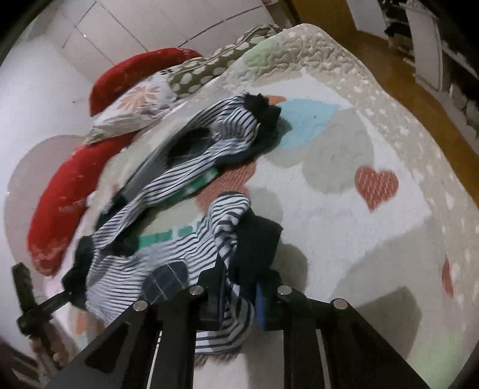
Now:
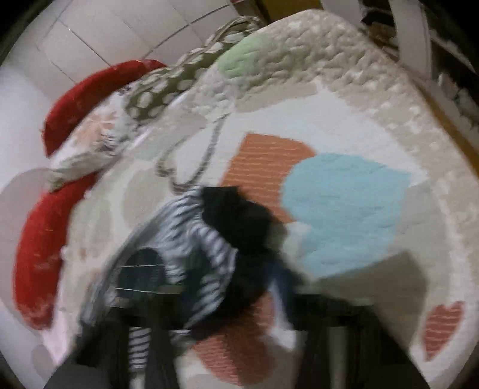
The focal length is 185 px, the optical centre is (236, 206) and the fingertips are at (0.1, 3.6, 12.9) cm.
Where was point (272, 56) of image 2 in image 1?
[277, 54]
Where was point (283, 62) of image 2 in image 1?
[283, 58]
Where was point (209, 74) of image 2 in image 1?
[236, 64]
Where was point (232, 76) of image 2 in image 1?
[251, 66]
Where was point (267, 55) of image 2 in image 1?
[274, 53]
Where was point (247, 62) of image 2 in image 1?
[261, 57]
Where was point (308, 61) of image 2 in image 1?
[298, 57]
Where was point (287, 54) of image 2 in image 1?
[286, 53]
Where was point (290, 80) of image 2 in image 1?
[287, 69]
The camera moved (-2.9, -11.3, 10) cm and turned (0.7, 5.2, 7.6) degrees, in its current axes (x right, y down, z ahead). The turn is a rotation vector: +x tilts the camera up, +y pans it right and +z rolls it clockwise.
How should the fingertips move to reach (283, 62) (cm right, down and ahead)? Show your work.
Same point in image 1: (283, 58)
Lens distortion: large, but it has little effect on this depth
With the camera's turn undone = (283, 58) rotated by (-0.7, -5.2, -7.6) degrees = (246, 60)
Disparity in x = 246 - 283 = -37 px
Pixels from centre = 246 - 236 = 10 px
Depth = (focal length × move right - pixels from centre × move ahead) / disparity = (185 × (-2.9) - 10 × 10) / (-37) = (-536.5 - 100) / (-37) = -636.5 / (-37) = 17.2 cm
Right of the camera ≈ 5.9 cm
Down from the camera ≈ -17.9 cm
Offset = (right, down, depth) - fingertips = (5.9, -17.9, 17.2) - (0.1, 3.6, 12.9) = (5.8, -21.5, 4.3) cm
Between the fingers? no
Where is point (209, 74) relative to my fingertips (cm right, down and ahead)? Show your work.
Same point in image 1: (236, 64)
Lens distortion: too large to triangulate
Estimated depth ≈ 22.9 cm
Right of the camera ≈ -4.1 cm
Down from the camera ≈ -20.4 cm
Offset = (right, down, depth) - fingertips = (-4.1, -20.4, 22.9) - (0.1, 3.6, 12.9) = (-4.2, -24.0, 10.0) cm
Between the fingers? no
